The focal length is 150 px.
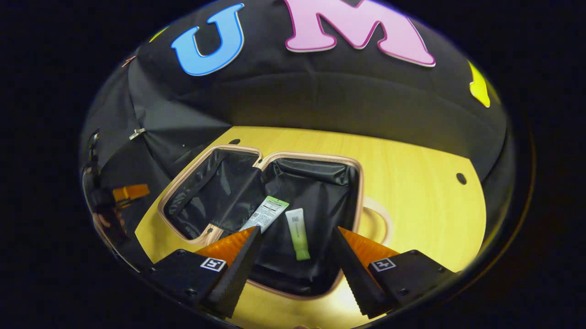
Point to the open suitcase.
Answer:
[321,191]

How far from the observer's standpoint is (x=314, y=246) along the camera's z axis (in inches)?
9.19

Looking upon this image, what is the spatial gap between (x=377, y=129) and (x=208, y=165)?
54.1 cm

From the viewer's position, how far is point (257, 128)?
0.627m

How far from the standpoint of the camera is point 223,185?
0.367 m

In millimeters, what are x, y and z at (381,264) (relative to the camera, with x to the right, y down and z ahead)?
(54, 68, 61)

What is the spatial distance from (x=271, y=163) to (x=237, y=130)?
405 mm

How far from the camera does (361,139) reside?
1.520 ft

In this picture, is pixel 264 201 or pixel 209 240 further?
pixel 264 201

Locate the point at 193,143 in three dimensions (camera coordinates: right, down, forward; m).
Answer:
(-0.491, -0.143, 0.597)

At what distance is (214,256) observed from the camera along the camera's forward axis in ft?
0.259

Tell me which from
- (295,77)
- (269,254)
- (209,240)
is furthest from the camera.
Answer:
(295,77)

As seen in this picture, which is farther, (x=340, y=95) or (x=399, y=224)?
(x=340, y=95)

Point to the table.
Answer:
[420,201]

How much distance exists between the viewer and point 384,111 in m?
0.326

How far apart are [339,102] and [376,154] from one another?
0.207 m

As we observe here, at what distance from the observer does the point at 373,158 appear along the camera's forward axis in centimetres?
39.0

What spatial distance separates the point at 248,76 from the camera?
1.099 feet

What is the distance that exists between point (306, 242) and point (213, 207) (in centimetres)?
24.2
